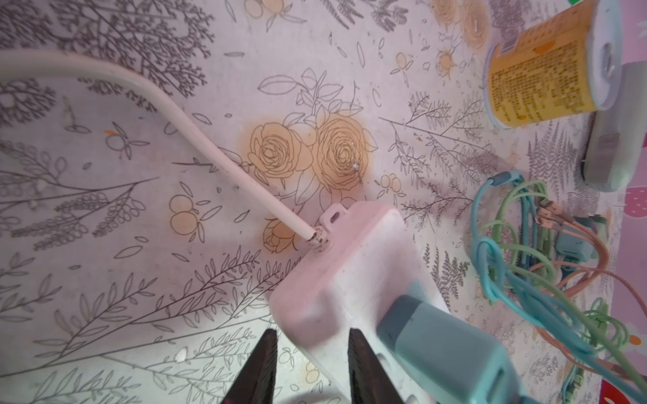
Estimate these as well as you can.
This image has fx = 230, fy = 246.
If a printed copy of the photo were rotated by 180 degrees twice, where would the teal charger be, left or right?
(1) left (2) right
Answer: 2
For a person standing where the camera is and facing the same way, which hand, right or left, is nearer to the teal charger?
(1) right (2) left
Answer: 1
